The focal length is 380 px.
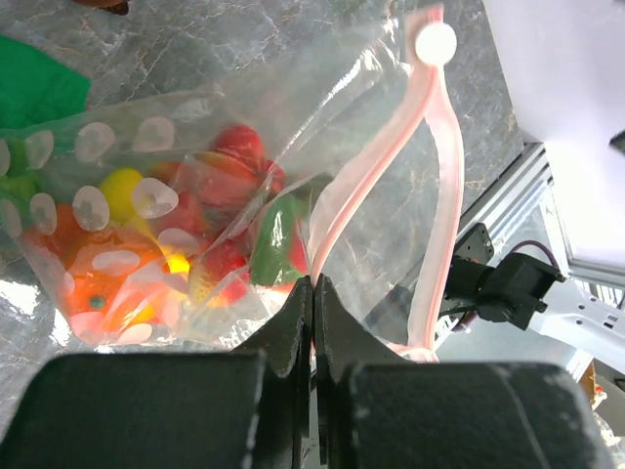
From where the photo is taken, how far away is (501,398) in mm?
32

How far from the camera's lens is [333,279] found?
1.551ft

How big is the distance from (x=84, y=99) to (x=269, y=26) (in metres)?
0.188

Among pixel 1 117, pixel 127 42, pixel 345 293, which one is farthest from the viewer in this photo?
pixel 345 293

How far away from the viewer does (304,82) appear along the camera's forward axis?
41.0cm

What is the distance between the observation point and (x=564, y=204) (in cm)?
72.8

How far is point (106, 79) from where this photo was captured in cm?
31.8

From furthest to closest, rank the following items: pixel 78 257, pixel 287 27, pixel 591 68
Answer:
pixel 591 68 > pixel 287 27 > pixel 78 257

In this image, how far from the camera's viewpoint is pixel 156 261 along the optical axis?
0.821 feet

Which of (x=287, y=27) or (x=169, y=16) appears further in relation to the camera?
(x=287, y=27)

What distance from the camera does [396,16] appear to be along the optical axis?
1.523 ft

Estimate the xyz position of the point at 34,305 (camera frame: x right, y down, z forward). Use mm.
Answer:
(-235, 57, 314)

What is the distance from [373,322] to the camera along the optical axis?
20.51 inches

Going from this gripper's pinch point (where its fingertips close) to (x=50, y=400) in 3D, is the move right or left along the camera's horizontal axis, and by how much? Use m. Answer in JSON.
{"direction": "left", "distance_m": 0.021}

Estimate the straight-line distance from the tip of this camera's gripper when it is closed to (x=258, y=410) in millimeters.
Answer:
114

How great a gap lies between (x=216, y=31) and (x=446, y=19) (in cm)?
32.5

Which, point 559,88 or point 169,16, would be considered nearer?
point 169,16

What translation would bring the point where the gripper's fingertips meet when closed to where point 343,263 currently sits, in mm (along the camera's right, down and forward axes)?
(33, 15, 328)

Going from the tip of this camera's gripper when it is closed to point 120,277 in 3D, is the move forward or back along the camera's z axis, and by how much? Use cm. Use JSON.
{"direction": "forward", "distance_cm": 10.1}

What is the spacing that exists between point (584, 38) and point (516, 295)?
1.241 feet

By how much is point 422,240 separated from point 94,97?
16.80 inches

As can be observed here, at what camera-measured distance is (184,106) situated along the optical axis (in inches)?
13.84

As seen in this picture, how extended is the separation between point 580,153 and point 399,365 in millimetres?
764

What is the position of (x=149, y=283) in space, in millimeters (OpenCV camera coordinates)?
(-111, 32, 253)

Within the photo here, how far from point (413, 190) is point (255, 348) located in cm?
47.3

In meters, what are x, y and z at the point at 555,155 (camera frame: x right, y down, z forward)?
(0.422, -0.143, 0.677)

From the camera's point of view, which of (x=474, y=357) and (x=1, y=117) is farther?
(x=474, y=357)
